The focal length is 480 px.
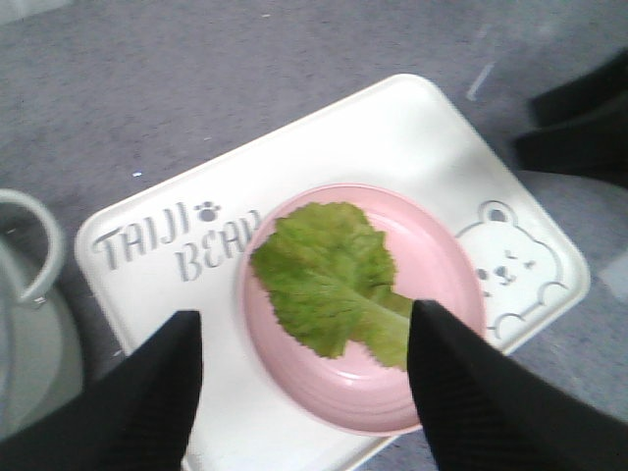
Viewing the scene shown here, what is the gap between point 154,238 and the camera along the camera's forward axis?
40.7cm

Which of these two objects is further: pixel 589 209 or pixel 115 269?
pixel 589 209

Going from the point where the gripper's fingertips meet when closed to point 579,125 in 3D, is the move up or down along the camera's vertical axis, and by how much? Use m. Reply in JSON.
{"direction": "up", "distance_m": 0.084}

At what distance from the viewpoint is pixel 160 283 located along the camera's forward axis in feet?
1.291

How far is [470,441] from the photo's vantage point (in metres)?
0.084

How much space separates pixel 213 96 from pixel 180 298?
0.669ft

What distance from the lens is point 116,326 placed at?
0.368 m

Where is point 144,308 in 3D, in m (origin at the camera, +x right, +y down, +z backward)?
(-0.124, 0.074, -0.383)

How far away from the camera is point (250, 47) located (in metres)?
0.511

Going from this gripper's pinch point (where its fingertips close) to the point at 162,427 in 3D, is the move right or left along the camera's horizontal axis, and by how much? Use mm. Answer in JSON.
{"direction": "left", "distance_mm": 25}

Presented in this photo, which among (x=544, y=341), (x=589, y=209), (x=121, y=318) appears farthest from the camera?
(x=589, y=209)

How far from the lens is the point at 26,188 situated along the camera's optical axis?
0.413 meters

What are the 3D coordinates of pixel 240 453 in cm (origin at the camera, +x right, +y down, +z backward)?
(-4.4, 17.3, -35.2)

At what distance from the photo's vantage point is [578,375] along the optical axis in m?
0.413

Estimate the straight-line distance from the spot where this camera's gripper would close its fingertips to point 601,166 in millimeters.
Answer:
257

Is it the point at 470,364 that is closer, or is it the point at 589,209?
the point at 470,364

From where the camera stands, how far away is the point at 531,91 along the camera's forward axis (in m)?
0.527

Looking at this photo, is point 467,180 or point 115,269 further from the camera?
point 467,180

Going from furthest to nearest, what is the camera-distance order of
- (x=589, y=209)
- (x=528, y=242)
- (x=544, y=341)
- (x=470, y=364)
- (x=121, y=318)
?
(x=589, y=209), (x=528, y=242), (x=544, y=341), (x=121, y=318), (x=470, y=364)

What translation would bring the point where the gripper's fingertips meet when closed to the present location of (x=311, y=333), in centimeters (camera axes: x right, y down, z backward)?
(0.7, 6.5, -26.8)

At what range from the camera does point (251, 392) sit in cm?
37.2

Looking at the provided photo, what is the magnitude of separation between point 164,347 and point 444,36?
54.1cm

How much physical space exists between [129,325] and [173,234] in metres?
0.081

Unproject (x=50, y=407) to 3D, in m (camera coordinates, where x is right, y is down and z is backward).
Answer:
(-0.147, 0.113, -0.286)

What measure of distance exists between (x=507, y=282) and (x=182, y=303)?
28.4 cm

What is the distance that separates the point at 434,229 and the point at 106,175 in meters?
0.298

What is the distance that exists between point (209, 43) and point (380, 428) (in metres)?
0.398
